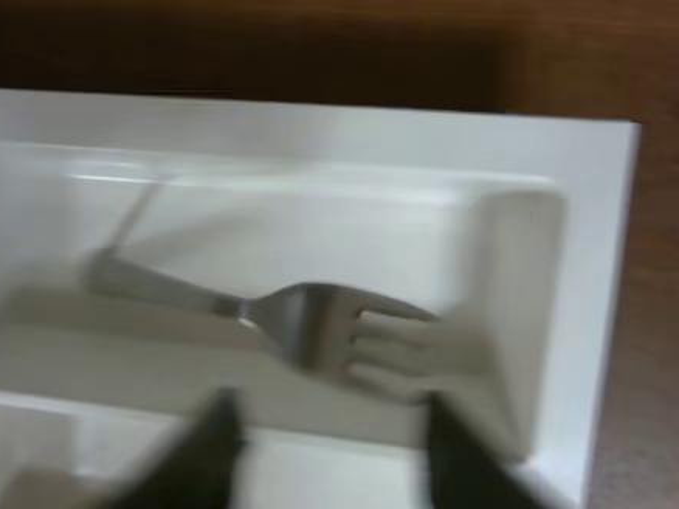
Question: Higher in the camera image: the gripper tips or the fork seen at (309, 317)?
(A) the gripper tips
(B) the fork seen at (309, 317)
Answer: (B)

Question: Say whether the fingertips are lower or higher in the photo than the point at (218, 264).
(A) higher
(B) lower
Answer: (B)

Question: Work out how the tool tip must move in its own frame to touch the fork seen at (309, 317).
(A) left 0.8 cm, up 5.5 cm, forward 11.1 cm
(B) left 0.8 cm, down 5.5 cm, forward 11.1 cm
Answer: (B)

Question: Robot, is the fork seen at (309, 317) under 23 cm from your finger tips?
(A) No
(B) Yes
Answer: (B)

